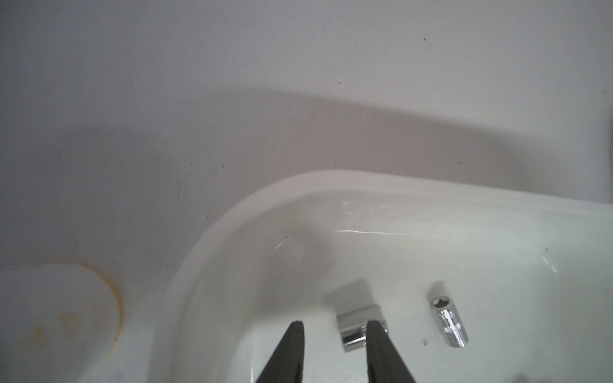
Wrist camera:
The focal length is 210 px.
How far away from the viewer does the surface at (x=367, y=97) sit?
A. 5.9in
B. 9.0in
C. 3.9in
A.
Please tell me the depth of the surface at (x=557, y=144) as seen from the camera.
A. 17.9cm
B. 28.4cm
A.
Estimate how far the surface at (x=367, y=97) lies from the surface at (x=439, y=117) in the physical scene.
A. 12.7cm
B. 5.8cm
B.
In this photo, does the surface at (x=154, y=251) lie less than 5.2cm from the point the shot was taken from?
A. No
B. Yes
A.
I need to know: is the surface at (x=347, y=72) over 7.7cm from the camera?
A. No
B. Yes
B.
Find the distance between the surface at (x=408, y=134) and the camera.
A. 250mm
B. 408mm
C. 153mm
C.
